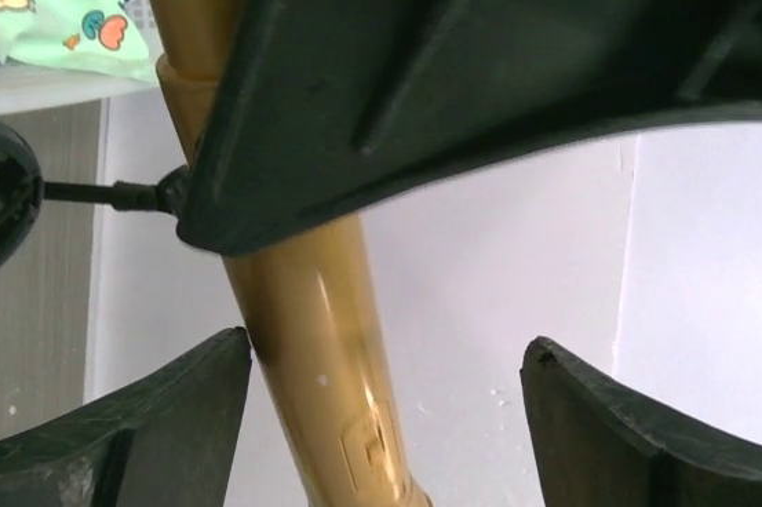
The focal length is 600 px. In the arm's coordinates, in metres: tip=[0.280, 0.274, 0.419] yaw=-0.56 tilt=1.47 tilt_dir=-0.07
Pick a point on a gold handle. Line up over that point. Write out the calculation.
Gold handle: at (327, 389)
Where the gripper would land: (377, 343)
Gap right in the image ~ -0.009 m
Gap up in the image ~ -0.008 m
Image right, in the arm's axes = (cos(yaw), sin(yaw)) = (cos(-0.56), sin(-0.56)) = (0.847, -0.531)
Image up, in the arm's axes = (-sin(yaw), cos(yaw)) = (0.531, 0.847)
Move = gap right * image right + gap up * image up = -0.009 * (0.847, -0.531) + (-0.008) * (0.531, 0.847) = (-0.012, -0.002) m
Goal = tip + move = (0.280, 0.274) + (-0.012, -0.002) = (0.268, 0.272) m
Distance to move = sqrt((-0.012)**2 + (-0.002)**2) = 0.012 m
Lined up already (within 0.02 m)? 0.012 < 0.02, so yes
